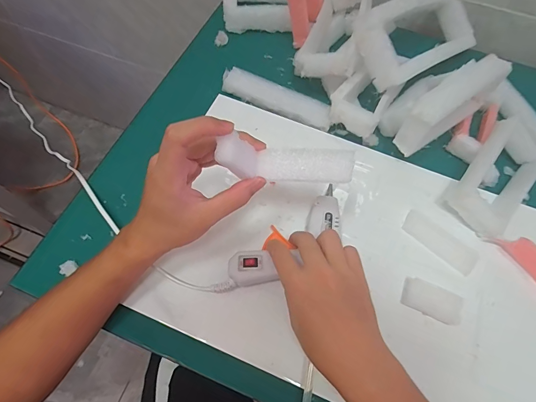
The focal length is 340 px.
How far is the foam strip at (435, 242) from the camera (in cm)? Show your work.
Opposite edges: (406, 217), (474, 266)
Physical size ≈ 9.9 cm
Apparent size = √((474 - 406)² + (266 - 217)²) = 84 px
Depth = focal length · physical size / apparent size = 340 · 9.9 / 84 = 40.1 cm
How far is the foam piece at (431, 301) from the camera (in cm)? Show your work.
Opposite edges: (403, 287), (460, 313)
Physical size ≈ 6.6 cm
Apparent size = √((460 - 403)² + (313 - 287)²) = 63 px
Depth = focal length · physical size / apparent size = 340 · 6.6 / 63 = 35.6 cm
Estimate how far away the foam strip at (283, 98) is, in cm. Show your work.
Opposite edges: (222, 77), (330, 121)
Physical size ≈ 16.3 cm
Apparent size = √((330 - 222)² + (121 - 77)²) = 117 px
Depth = focal length · physical size / apparent size = 340 · 16.3 / 117 = 47.4 cm
